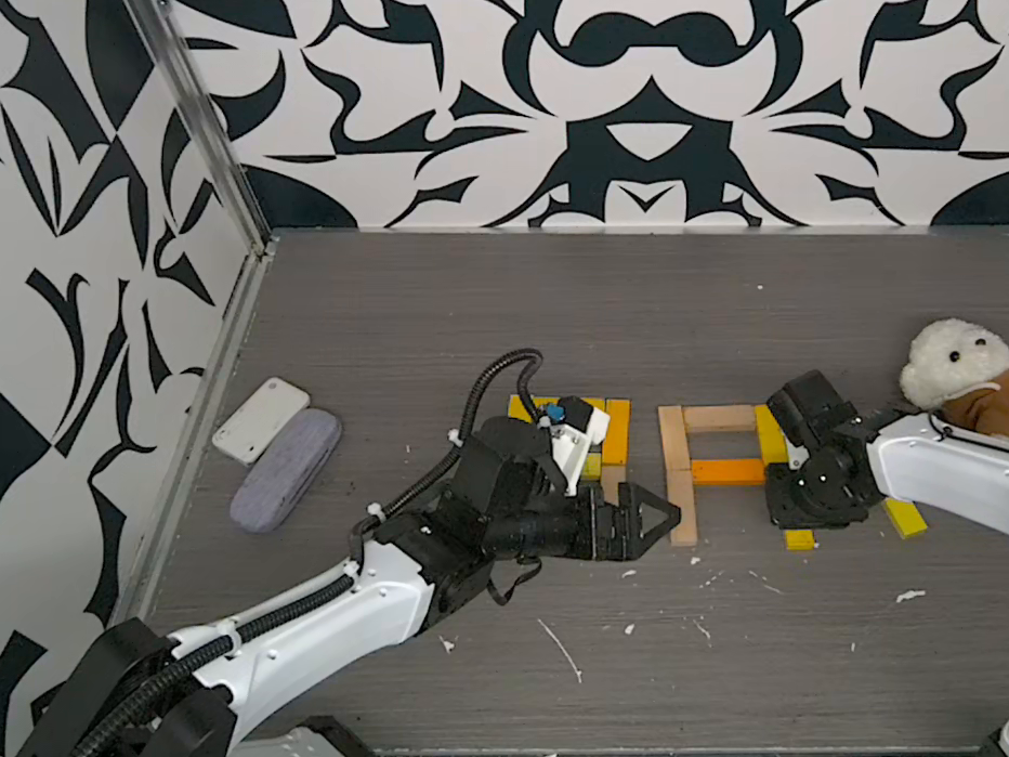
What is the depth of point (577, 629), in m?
0.870
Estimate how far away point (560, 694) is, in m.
0.830
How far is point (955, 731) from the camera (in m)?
0.808
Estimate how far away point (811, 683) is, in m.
0.840
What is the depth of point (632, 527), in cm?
71.0
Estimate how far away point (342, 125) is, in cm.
112.6
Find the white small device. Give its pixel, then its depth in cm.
(250, 432), 98.6 cm
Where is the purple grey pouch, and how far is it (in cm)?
(272, 486), 93.4 cm
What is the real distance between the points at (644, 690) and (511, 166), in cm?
71.7
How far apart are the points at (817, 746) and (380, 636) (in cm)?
47.3
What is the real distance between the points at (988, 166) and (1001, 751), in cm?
81.8
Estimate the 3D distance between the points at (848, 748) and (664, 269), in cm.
67.7
